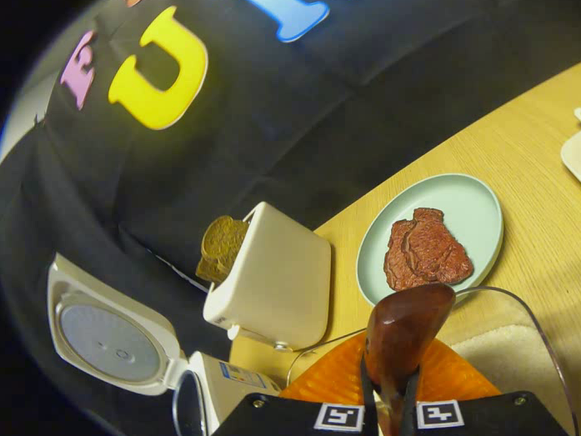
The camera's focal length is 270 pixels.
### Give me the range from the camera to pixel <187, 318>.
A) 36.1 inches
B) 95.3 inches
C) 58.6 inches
A)

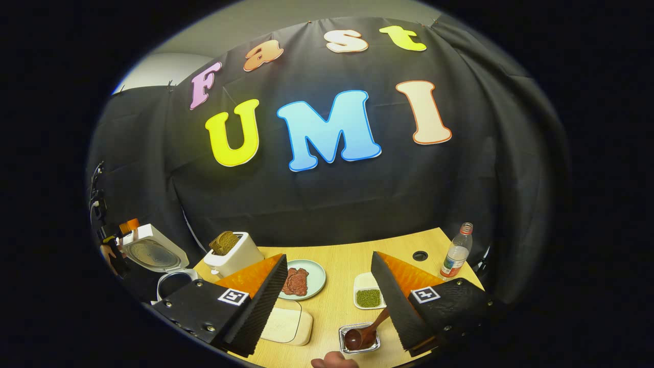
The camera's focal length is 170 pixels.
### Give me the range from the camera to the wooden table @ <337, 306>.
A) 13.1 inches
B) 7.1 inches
A)

